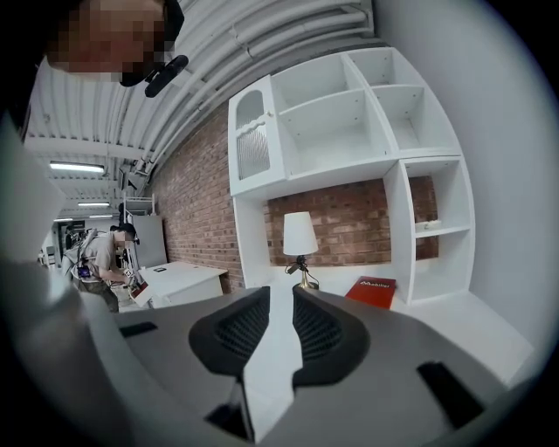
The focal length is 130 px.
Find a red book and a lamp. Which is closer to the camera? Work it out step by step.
Red book: at (371, 291), depth ≈ 43.0 cm
Lamp: at (300, 239), depth ≈ 52.8 cm
Compare the depths: 43.0 < 52.8
Closer to the camera: red book
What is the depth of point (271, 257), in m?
0.917
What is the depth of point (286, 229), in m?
0.571
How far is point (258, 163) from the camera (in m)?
0.548
